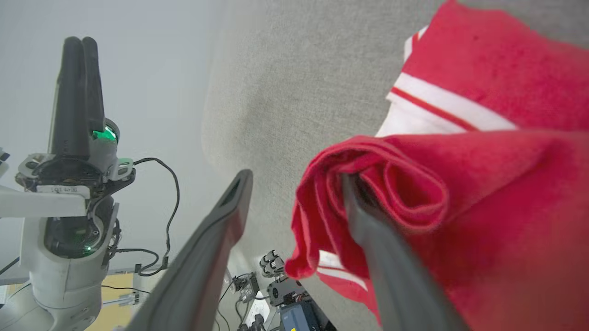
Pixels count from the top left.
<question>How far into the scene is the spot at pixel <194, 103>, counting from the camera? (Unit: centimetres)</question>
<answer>Its depth is about 65.6 centimetres.</answer>
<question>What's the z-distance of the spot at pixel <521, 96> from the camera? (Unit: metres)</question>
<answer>Maybe 0.090 metres.</answer>
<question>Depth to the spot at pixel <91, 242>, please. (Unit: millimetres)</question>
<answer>Approximately 204 millimetres.</answer>
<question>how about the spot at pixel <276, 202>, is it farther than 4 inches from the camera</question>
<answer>Yes</answer>
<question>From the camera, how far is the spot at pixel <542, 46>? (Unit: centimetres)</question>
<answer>Estimated at 8.5 centimetres.</answer>
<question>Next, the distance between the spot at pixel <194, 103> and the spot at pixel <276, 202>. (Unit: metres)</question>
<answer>Straight line: 0.530 metres.</answer>
